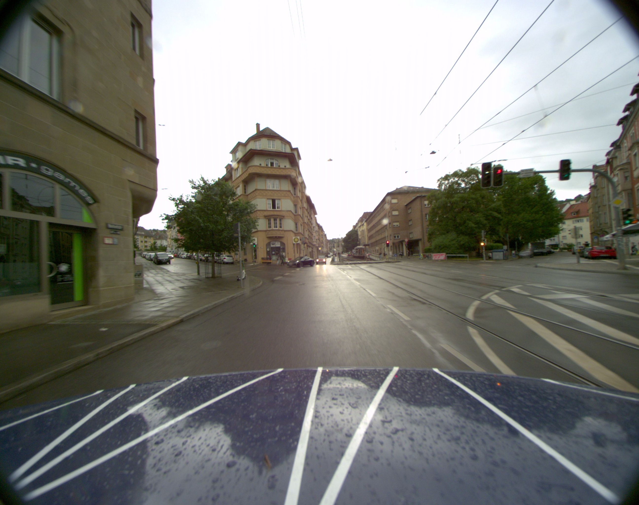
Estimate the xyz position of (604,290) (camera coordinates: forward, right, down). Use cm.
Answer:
(783, 990, 124)

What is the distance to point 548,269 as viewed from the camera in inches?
584

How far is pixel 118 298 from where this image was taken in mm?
6856

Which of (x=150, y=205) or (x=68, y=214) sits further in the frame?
(x=150, y=205)

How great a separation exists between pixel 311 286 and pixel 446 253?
30.4 m

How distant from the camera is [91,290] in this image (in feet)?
20.5

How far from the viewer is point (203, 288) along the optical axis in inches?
424

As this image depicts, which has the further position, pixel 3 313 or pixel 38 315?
pixel 38 315

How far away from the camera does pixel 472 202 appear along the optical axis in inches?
1396

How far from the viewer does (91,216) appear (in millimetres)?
6230

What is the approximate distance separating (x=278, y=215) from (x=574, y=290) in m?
31.4

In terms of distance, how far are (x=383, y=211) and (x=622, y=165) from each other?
4660 centimetres

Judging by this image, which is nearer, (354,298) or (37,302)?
(37,302)

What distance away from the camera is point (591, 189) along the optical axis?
53396 millimetres

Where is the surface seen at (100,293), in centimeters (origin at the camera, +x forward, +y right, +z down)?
(633, -623, 107)

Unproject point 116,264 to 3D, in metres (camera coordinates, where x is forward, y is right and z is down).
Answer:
(6.87, -6.24, 0.29)

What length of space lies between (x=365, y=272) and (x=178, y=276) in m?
15.1

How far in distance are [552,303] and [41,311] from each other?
12.8m

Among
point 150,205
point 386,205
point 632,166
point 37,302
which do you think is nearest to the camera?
point 37,302

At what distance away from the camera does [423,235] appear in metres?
53.3

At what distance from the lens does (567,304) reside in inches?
240

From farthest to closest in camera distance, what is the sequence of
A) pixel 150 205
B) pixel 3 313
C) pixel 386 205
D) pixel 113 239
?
1. pixel 386 205
2. pixel 150 205
3. pixel 113 239
4. pixel 3 313

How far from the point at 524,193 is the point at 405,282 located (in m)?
59.9
